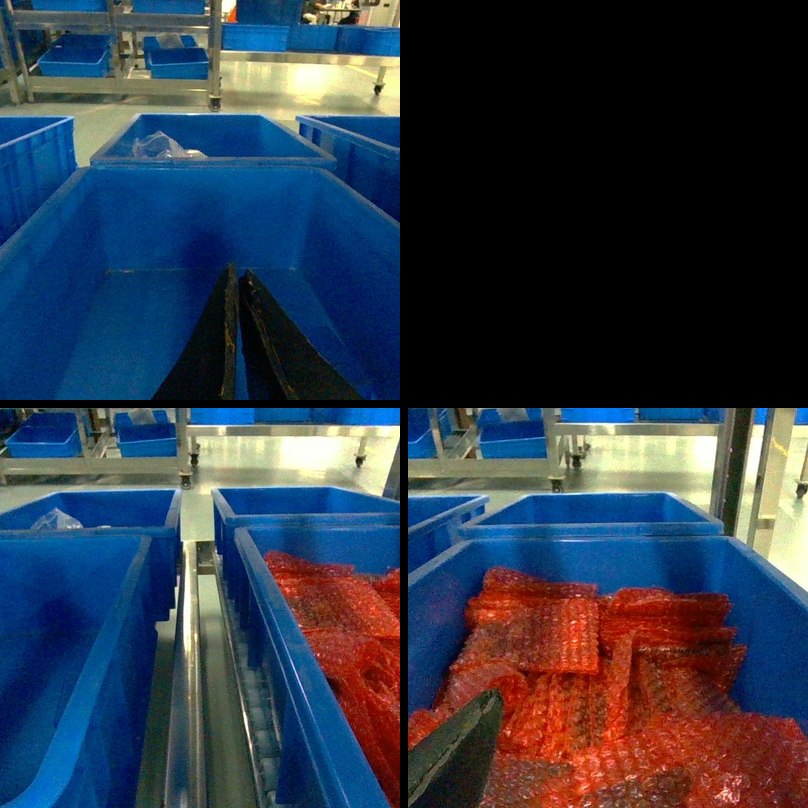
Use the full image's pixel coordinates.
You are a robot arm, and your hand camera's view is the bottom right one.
Give me the depth of the bin near (800, 622). Give it in inches.
11.8

Give the depth of the point at (742, 624) relative to the camera. Give it in inches.
17.0

What distance is the point at (635, 616) from the camera at (inches)?
17.4

camera to the point at (430, 697) distance pls
Give it in inches.
14.8

